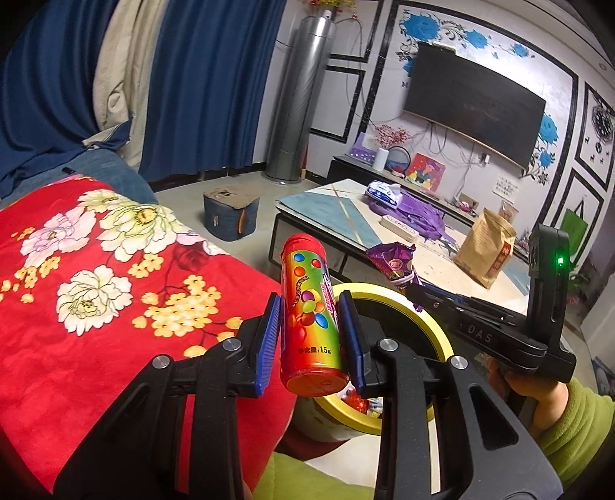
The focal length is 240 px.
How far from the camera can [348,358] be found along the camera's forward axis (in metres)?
0.082

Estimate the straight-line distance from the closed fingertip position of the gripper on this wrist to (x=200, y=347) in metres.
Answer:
0.120

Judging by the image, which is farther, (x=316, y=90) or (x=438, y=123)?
(x=316, y=90)

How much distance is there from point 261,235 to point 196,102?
1.190 metres

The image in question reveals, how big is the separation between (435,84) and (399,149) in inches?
28.98

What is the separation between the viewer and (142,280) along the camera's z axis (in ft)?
0.765

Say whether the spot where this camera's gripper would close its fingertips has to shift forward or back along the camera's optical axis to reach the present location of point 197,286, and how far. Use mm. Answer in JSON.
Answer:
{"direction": "forward", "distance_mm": 115}

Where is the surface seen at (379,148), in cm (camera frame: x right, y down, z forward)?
(60.1, -80.8, 180.8)

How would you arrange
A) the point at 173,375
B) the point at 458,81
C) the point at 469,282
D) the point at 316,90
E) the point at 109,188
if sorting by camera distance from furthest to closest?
the point at 316,90, the point at 458,81, the point at 469,282, the point at 109,188, the point at 173,375

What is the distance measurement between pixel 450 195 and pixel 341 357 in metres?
2.160

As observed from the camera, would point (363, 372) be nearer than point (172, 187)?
Yes

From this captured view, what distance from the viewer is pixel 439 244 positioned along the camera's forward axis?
898mm

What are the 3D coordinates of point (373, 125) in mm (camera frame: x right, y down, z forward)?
(628, -1133, 1992)

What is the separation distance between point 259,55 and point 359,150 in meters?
1.306

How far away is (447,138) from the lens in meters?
1.641

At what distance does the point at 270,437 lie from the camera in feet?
0.499

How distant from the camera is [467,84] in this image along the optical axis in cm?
129.8

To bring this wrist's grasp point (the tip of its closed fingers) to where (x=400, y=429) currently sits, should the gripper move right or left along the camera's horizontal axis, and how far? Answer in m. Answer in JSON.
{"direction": "right", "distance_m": 0.023}

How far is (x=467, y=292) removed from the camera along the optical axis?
25.41 inches

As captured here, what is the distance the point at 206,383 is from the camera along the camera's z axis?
5.7 cm

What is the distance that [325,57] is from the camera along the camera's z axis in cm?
176.3

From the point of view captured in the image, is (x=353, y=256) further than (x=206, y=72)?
No

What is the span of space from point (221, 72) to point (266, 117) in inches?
29.64

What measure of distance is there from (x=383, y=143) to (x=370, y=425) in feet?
6.673

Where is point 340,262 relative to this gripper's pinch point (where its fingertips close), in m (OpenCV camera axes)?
(0.114, 0.025, 0.681)

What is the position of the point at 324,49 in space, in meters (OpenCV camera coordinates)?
(0.164, -1.866, 1.686)

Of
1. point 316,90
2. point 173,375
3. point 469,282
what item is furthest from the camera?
point 316,90
